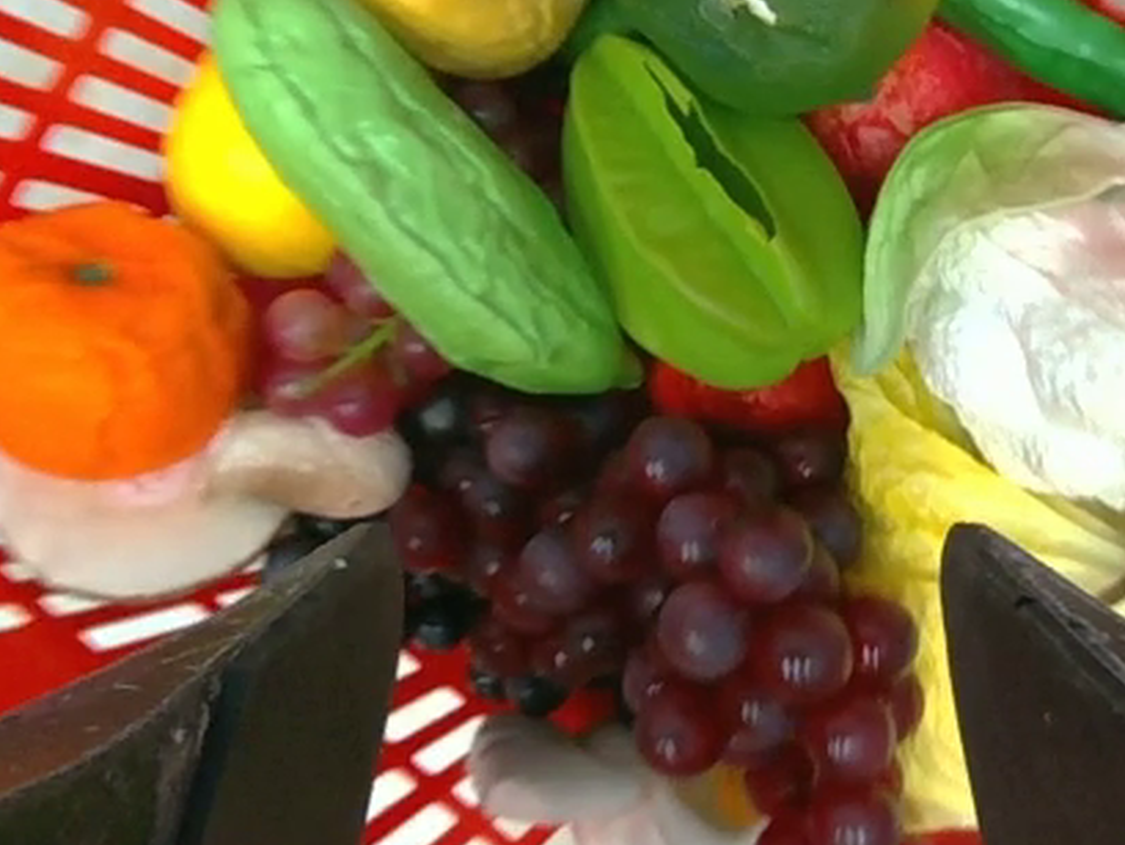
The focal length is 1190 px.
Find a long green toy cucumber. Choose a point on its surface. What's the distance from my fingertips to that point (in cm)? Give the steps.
Where the fingertips would meet: pixel (670, 542), depth ≈ 14.9 cm
Long green toy cucumber: pixel (446, 224), depth ≈ 26.8 cm
Forward = object depth - fingertip depth = 26.8 - 14.9 = 11.9 cm
Right of the fingertips ≈ -5.3 cm
Down from the fingertips ≈ -5.5 cm
Straight-line distance = √(forward² + right² + down²) = √(11.9² + (-5.3)² + (-5.5)²) = 14.1 cm
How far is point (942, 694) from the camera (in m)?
0.268
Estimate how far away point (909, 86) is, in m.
0.289
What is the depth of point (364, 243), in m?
0.271
